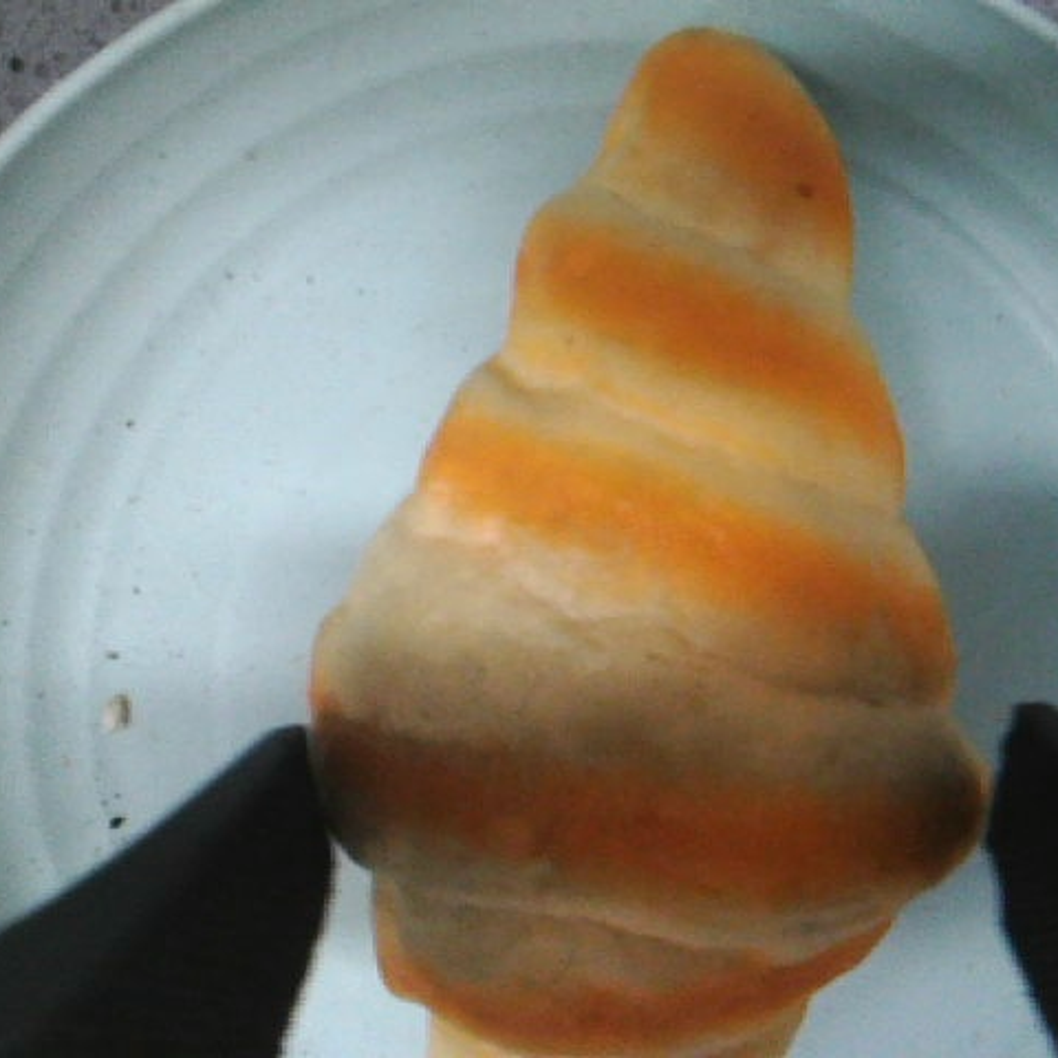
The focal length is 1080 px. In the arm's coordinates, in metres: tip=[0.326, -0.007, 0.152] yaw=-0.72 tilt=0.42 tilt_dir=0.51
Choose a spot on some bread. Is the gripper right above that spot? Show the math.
Bread: pixel (646, 761)
Spot straight below the gripper: (674, 799)
Offset right in the picture ≈ -0.003 m
Offset up in the picture ≈ 0.005 m
Picture right, in the arm's axes = (cos(yaw), sin(yaw)) = (cos(-0.72), sin(-0.72)) = (0.752, -0.659)
Picture up, in the arm's axes = (-sin(yaw), cos(yaw)) = (0.659, 0.752)
Move = offset right × picture right + offset up × picture up = -0.003 × (0.752, -0.659) + 0.005 × (0.659, 0.752) = (0.001, 0.006) m
Target = tip + move = (0.326, -0.007) + (0.001, 0.006) = (0.327, -0.001) m
Distance to move = √(0.001² + 0.006²) = 0.006 m
Lined up (within 0.02 m)? 0.006 < 0.02, so yes
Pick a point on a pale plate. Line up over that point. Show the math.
Pale plate: pixel (234, 252)
Spot straight below the gripper: (674, 799)
Offset right in the picture ≈ -0.052 m
Offset up in the picture ≈ 0.068 m
Picture right, in the arm's axes = (cos(yaw), sin(yaw)) = (cos(-0.72), sin(-0.72)) = (0.752, -0.659)
Picture up, in the arm's axes = (-sin(yaw), cos(yaw)) = (0.659, 0.752)
Move = offset right × picture right + offset up × picture up = -0.052 × (0.752, -0.659) + 0.068 × (0.659, 0.752) = (0.006, 0.085) m
Target = tip + move = (0.326, -0.007) + (0.006, 0.085) = (0.332, 0.078) m
Distance to move = √(0.006² + 0.085²) = 0.085 m
Lined up to begin with (within 0.02 m)? 0.085 ≥ 0.02, so no
